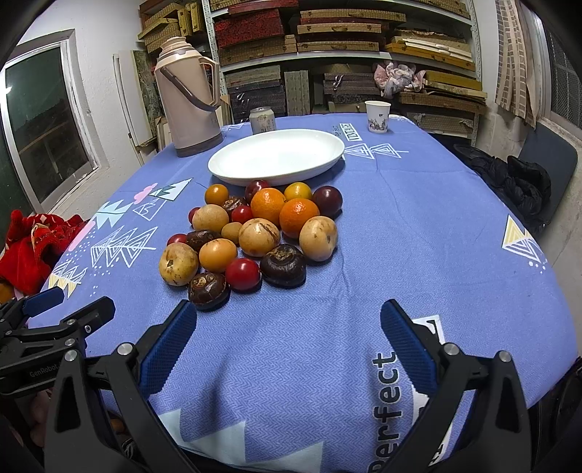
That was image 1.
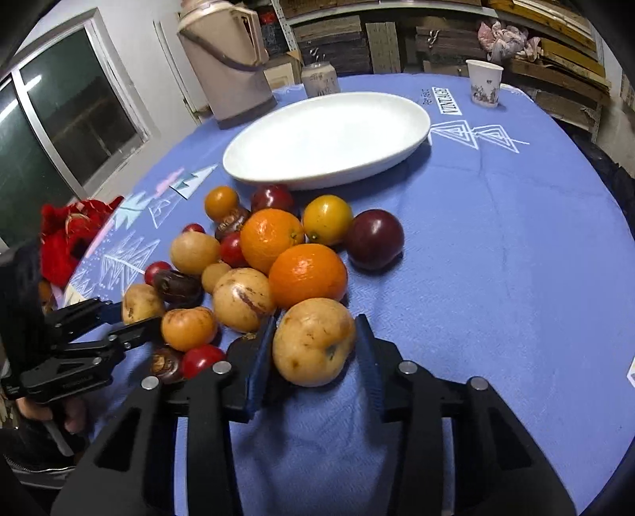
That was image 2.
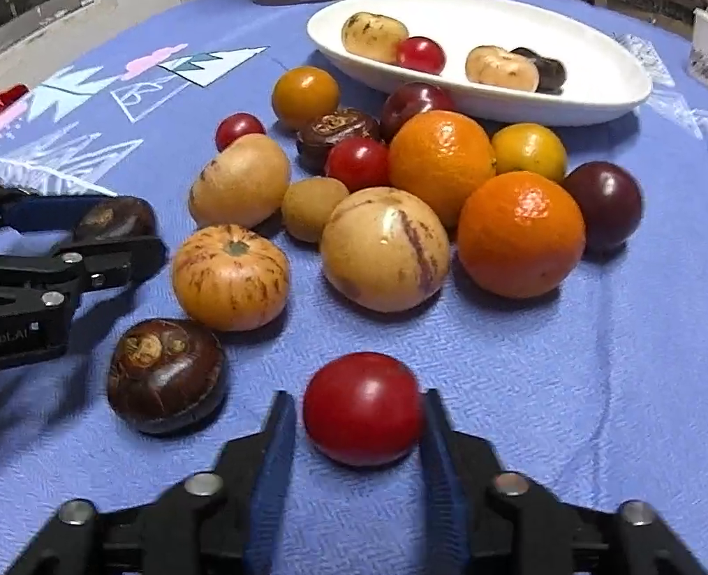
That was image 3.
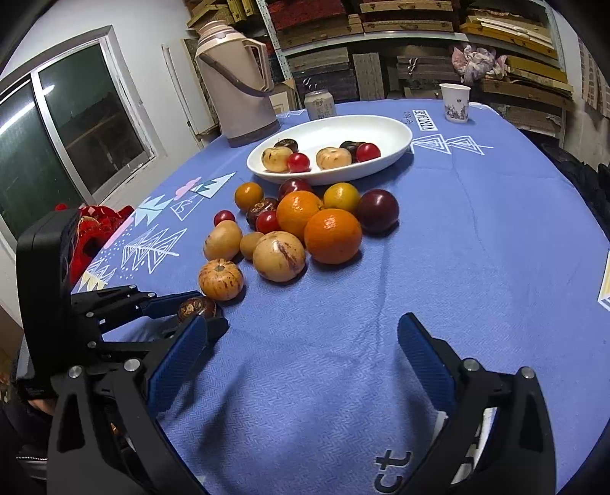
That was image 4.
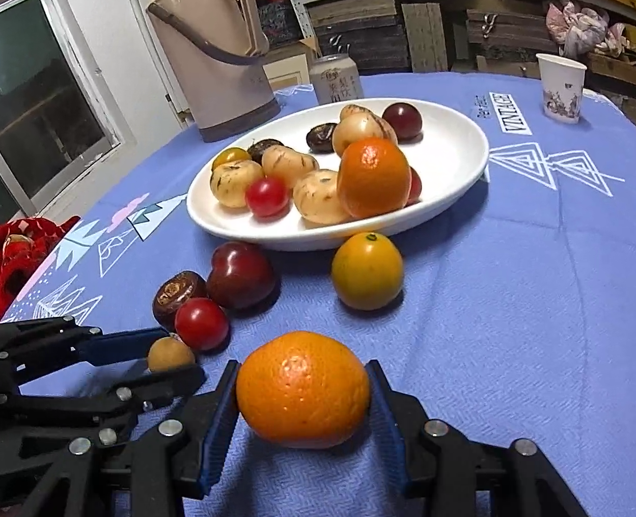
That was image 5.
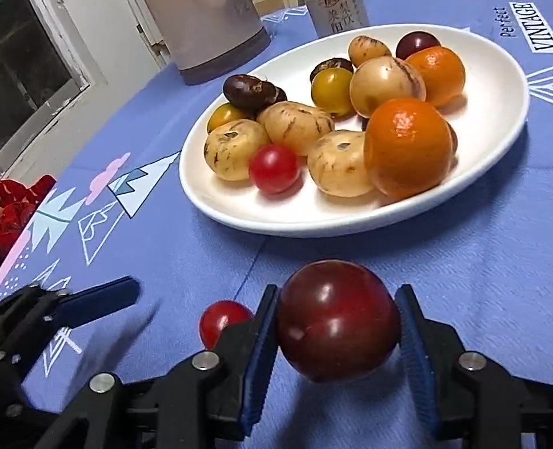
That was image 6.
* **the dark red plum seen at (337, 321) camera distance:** 9.5 centimetres.
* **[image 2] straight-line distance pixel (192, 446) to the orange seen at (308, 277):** 9.9 centimetres.
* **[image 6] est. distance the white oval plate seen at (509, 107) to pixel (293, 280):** 17.4 centimetres.
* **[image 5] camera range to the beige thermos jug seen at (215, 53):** 39.1 centimetres.
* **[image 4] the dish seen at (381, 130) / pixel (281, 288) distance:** 33.0 centimetres.
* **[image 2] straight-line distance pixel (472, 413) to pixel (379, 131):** 31.1 centimetres.
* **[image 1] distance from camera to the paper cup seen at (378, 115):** 49.1 centimetres.
